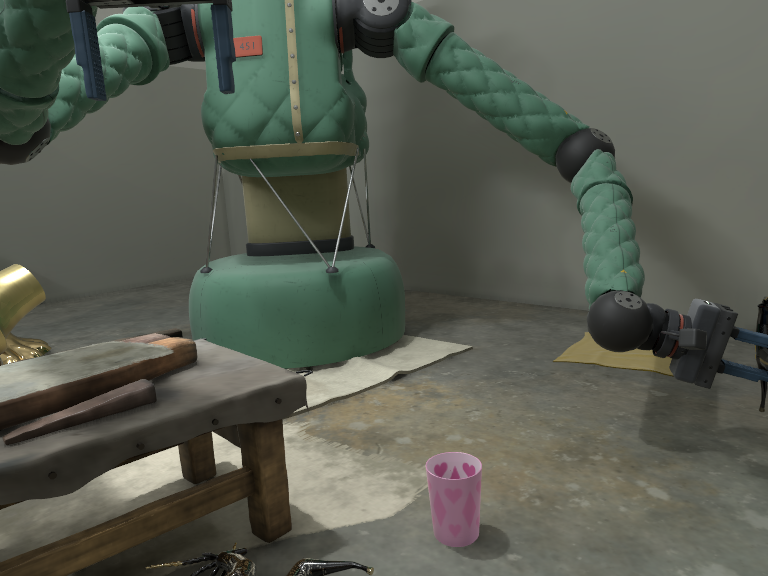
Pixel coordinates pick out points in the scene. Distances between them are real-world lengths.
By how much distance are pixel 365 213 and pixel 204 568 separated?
1684mm

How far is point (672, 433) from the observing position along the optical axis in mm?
857

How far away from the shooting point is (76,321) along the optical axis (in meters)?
1.89

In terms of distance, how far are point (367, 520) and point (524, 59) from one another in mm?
1381

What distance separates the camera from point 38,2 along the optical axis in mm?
588

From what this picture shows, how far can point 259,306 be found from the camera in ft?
3.92

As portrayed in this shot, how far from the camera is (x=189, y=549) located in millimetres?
648

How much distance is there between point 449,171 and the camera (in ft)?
6.11

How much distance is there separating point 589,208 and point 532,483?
1.703ft

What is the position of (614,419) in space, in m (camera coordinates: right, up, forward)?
(0.369, -0.210, 0.916)

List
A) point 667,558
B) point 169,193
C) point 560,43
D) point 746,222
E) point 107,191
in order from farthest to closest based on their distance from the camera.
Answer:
point 169,193 > point 107,191 > point 560,43 > point 746,222 > point 667,558

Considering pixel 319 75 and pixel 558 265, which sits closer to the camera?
pixel 319 75

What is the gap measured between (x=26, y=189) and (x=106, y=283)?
0.47m

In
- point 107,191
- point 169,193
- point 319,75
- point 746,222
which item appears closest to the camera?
point 319,75

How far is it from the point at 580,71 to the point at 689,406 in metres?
0.96

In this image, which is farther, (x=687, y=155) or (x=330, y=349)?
(x=687, y=155)

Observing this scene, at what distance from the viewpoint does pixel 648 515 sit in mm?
660

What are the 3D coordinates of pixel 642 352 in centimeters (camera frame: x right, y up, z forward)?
(55.5, -13.9, 122.9)

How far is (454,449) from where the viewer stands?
84.8 cm

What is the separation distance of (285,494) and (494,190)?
1307mm

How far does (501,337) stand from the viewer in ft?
4.62

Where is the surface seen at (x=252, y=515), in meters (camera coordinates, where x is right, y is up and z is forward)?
(-0.152, -0.263, 0.660)
